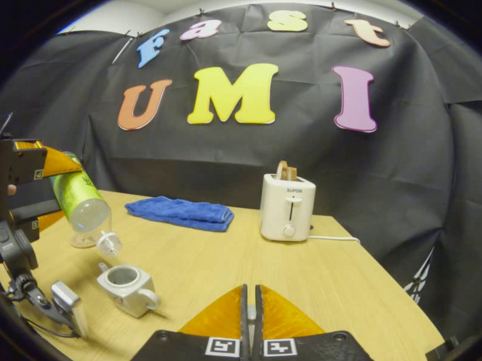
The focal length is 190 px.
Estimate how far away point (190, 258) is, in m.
0.360
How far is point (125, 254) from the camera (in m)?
0.320
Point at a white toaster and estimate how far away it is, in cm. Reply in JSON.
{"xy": [286, 195], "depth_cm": 44.4}
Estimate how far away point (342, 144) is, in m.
0.583
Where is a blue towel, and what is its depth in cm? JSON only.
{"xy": [206, 216], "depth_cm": 53.3}
